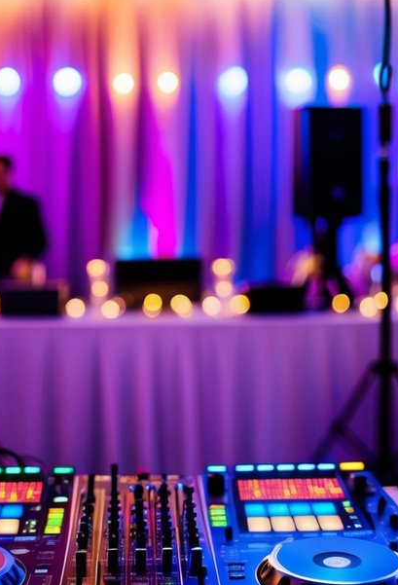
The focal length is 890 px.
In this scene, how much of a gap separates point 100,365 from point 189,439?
50cm

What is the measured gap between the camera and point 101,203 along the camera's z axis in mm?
6369

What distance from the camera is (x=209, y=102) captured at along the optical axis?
6.36 m

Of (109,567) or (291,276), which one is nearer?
(109,567)

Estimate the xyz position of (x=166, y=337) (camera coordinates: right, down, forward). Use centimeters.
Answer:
(-14, 19, 392)

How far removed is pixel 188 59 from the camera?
6.28 meters

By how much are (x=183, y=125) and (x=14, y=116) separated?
122 centimetres

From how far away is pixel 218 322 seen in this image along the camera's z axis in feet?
12.9

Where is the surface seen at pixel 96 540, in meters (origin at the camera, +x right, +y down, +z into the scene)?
(-0.14, 0.32, 1.19)

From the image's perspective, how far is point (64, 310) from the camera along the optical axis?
410 centimetres

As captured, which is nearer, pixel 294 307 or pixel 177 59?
pixel 294 307

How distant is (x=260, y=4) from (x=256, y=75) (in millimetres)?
513

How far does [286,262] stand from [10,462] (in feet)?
10.8

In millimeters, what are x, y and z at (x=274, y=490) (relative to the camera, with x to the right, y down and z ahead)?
(112, 292, 1363)

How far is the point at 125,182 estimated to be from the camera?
634 centimetres

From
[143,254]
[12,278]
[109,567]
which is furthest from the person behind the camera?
[143,254]

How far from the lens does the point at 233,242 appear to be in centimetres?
648

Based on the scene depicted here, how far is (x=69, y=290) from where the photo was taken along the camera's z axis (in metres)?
6.60

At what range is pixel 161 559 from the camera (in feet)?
3.69

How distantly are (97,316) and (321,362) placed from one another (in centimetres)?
103

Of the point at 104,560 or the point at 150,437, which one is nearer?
the point at 104,560

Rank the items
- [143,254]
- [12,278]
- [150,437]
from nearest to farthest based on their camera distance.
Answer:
1. [150,437]
2. [12,278]
3. [143,254]

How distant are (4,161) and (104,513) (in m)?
4.67
